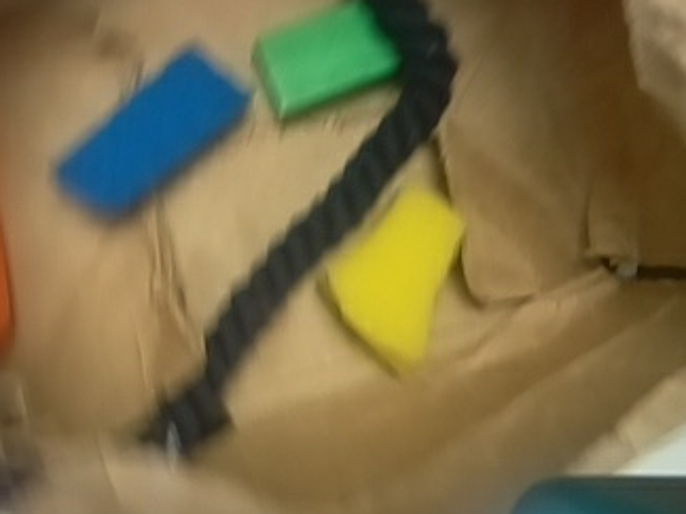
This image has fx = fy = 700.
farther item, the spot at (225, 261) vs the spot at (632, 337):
The spot at (225, 261)
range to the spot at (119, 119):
23.1 cm
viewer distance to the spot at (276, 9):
27.1 cm
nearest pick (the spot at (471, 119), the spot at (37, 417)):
The spot at (37, 417)
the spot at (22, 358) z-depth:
24.1 cm
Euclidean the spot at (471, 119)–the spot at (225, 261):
11.0 cm
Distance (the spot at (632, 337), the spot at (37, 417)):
20.0 cm
